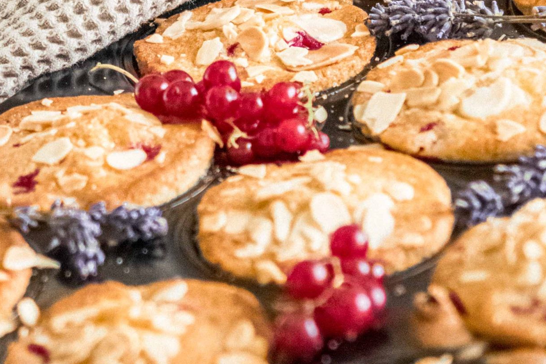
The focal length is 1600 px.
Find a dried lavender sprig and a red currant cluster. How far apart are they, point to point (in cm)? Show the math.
Dried lavender sprig: at (432, 18), depth ~ 53.1 cm
Red currant cluster: at (236, 112), depth ~ 48.2 cm
Difference in the image plane ~ 7.4 cm
Depth difference = 53.1 - 48.2 = 4.9 cm
Straight-line distance = sqrt(difference in the image plane**2 + depth difference**2) = sqrt(7.4**2 + 4.9**2) = 8.9 cm
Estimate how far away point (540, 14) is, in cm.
53.3
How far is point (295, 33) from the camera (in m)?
0.537
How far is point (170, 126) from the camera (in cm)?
49.4
